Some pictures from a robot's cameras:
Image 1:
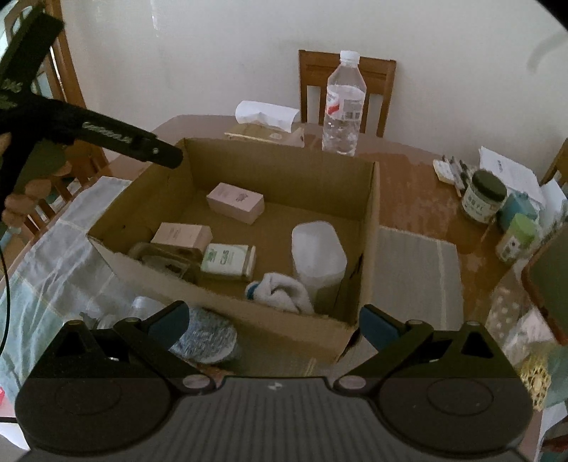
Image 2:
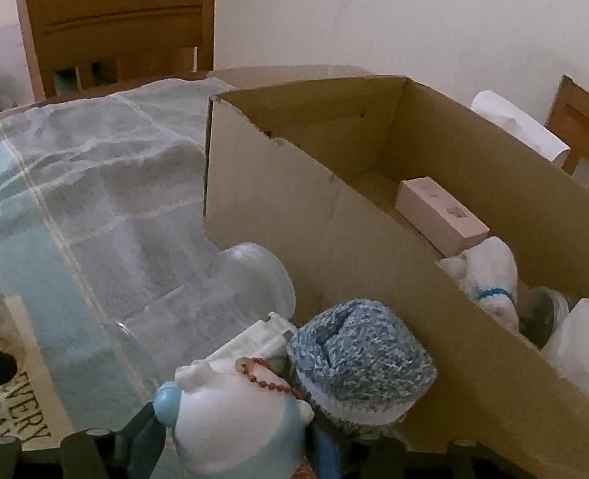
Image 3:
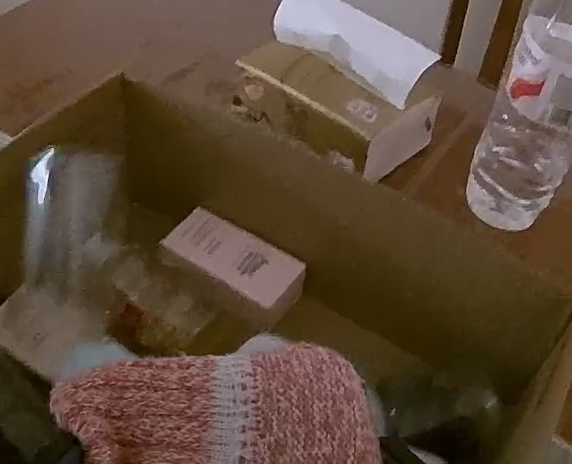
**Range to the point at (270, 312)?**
353 millimeters.

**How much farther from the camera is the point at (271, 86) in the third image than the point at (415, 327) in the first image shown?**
380 millimeters.

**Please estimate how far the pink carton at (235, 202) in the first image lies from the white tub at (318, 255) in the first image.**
177 millimeters.

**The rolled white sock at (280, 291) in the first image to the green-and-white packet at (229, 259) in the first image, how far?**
108 millimeters.

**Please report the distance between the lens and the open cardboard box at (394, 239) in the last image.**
320 millimeters.

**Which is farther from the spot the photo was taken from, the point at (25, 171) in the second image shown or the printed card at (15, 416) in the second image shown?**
The point at (25, 171) in the second image shown.

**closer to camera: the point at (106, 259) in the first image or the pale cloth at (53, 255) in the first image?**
The point at (106, 259) in the first image.

